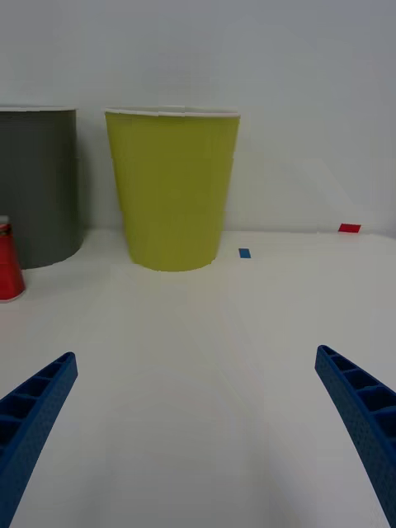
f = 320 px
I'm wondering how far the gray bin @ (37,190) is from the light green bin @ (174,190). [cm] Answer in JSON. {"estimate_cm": 19.6}
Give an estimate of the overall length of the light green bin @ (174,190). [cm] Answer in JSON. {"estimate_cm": 28.9}
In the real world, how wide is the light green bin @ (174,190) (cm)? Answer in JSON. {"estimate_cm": 17.3}
